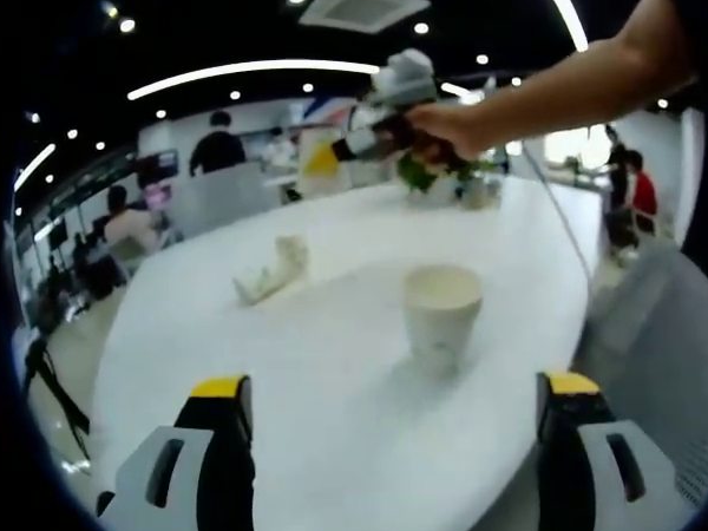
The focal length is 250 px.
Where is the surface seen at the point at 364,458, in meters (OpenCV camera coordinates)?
(0.002, 0.155, 0.159)

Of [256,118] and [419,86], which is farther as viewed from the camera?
[256,118]

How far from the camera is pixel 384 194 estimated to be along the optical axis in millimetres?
1146

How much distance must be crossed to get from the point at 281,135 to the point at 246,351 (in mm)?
5408

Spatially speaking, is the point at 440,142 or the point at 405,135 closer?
the point at 405,135

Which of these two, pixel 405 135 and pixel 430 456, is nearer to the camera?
pixel 430 456

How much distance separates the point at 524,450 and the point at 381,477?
119 mm

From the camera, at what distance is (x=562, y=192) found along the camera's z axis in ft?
3.460

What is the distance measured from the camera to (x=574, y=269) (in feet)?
1.133

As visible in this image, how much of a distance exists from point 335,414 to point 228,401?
0.152m

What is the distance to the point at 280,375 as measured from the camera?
0.834 ft

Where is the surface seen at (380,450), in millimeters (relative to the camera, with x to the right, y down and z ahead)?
(16, 150, 164)

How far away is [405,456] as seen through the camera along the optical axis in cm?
15.4

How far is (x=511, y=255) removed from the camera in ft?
1.431

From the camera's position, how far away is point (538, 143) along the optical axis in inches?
144.18

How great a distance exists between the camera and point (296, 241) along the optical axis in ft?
1.410

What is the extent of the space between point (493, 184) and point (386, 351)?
0.769 meters

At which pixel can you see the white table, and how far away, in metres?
(338,405), 0.212 metres
